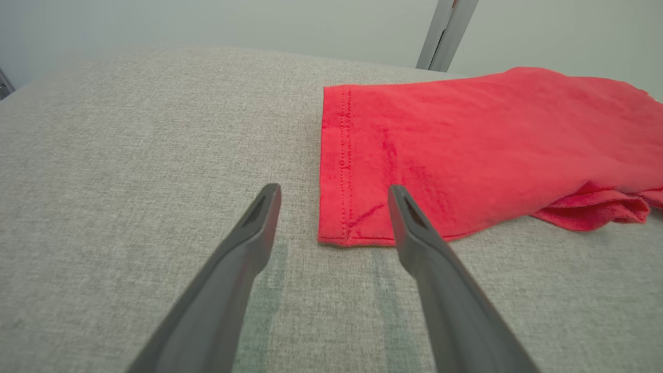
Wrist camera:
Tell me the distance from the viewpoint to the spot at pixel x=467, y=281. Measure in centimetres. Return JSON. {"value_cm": 6.7}
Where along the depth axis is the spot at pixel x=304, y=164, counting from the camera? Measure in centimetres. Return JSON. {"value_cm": 17.0}
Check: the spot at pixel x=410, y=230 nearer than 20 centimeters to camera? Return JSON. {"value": true}
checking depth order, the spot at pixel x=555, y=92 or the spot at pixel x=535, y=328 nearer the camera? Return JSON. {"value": "spot at pixel x=535, y=328"}
